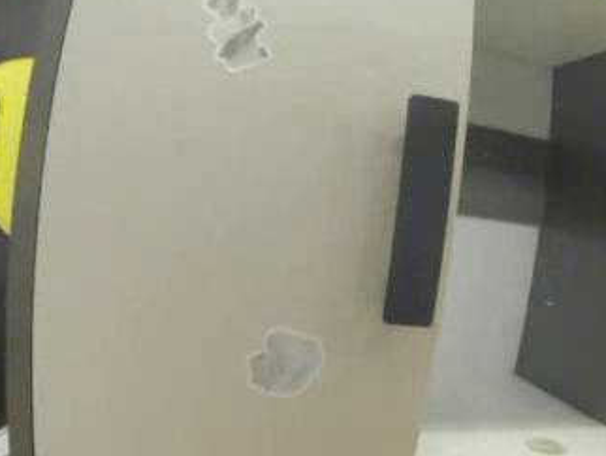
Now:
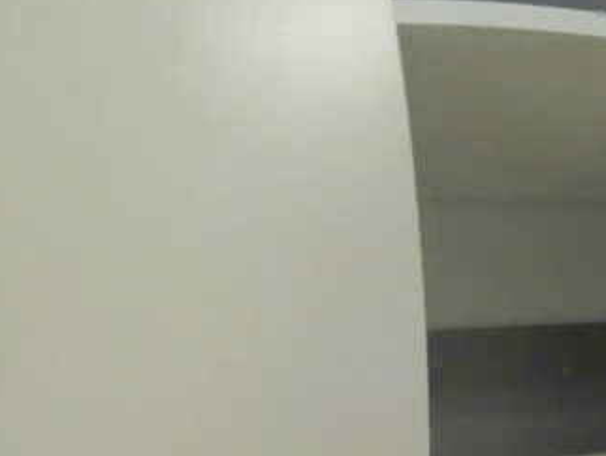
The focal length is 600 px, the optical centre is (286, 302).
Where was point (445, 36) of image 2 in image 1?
out of view
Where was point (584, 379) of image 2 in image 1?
[497, 172]
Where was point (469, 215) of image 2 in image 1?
hidden
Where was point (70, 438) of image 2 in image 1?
[317, 78]
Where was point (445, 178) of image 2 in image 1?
hidden
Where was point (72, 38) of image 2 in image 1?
out of view
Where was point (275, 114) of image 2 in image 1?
out of view
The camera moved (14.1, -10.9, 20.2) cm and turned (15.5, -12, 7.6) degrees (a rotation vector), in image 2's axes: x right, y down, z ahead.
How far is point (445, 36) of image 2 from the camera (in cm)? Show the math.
Same point in image 1: out of view, so can't triangulate
Depth by eye ≈ 20.8 cm
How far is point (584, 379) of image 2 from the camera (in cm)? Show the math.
Same point in image 1: (497, 172)
Lens distortion: too large to triangulate
Depth by eye ≈ 43.2 cm
